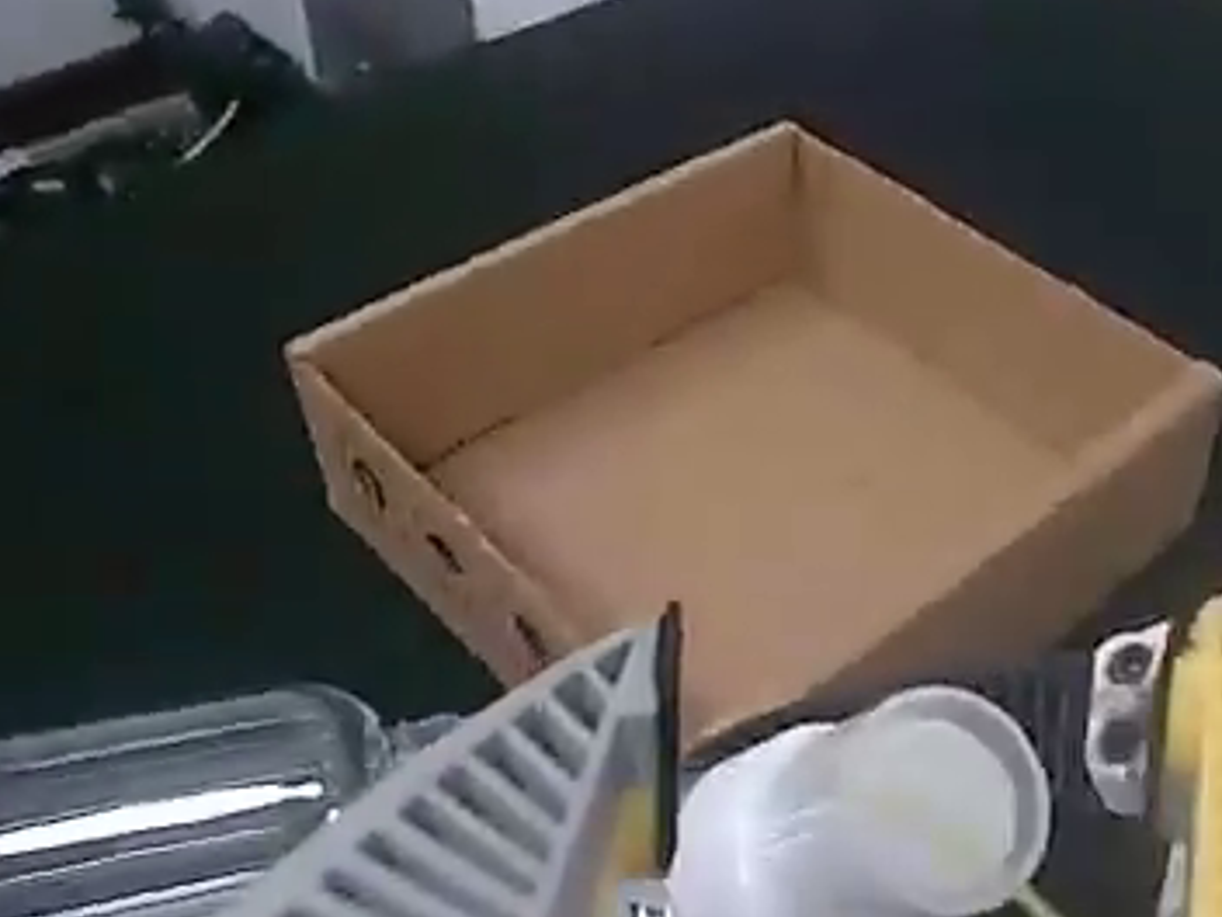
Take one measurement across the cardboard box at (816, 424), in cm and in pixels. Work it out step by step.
Real size ≈ 17.8 cm
Edges: (426, 597), (1093, 303)
Size in the image = √((1093 - 426)² + (597 - 303)²) = 729 px
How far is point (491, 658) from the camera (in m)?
0.364
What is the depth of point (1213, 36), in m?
0.581
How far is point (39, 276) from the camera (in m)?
0.478
